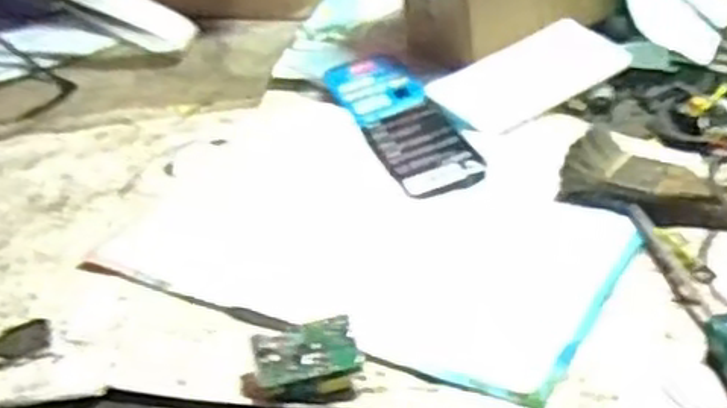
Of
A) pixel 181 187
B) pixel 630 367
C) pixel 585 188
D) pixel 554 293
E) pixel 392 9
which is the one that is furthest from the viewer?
pixel 392 9

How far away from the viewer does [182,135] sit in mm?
704

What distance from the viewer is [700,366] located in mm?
464

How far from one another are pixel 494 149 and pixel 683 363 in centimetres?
20.9

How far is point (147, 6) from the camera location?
778 mm

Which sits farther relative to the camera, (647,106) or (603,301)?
(647,106)

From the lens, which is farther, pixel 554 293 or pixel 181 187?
pixel 181 187

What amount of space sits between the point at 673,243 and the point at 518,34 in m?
0.24

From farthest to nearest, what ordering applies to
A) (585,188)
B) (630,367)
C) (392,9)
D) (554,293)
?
(392,9) → (585,188) → (554,293) → (630,367)

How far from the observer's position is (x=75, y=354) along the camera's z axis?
51.3 cm

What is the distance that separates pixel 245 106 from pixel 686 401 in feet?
1.34

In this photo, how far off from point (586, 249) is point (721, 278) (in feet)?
0.25

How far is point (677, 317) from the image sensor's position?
495 mm

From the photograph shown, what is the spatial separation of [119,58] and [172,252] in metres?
0.28

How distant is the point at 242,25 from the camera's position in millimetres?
815

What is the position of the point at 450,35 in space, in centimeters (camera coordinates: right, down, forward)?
(6.3, -12.3, 71.8)

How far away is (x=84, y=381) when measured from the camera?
0.49 metres

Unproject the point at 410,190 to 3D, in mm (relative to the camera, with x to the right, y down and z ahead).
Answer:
(29, -8, 607)

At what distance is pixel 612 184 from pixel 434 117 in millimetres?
146

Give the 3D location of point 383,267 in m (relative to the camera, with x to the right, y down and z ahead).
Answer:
(0.011, 0.035, 0.544)

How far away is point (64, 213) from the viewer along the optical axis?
63.2cm

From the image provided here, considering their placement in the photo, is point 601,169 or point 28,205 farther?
point 28,205

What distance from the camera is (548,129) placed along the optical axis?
2.085ft
